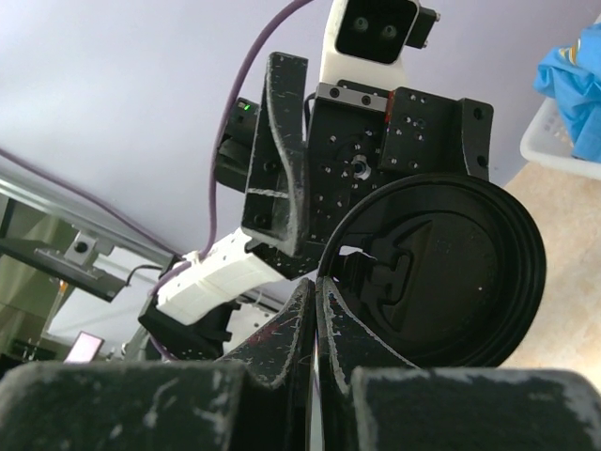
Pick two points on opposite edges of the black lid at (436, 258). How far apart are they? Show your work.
Physical size ≈ 8.7 cm
Endpoints: (366, 197), (524, 335)
Size in pixels = √((524 - 366)² + (335 - 197)²) = 210 px
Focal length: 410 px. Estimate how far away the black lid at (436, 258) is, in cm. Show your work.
Distance from the camera = focal length · physical size / size in pixels = 410 · 8.7 / 210 = 17.0 cm
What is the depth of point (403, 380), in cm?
3.3
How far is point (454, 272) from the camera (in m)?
0.169
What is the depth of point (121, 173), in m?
0.749
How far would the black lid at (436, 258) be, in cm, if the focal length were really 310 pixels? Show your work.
Distance from the camera = focal length · physical size / size in pixels = 310 · 8.7 / 210 = 12.8 cm
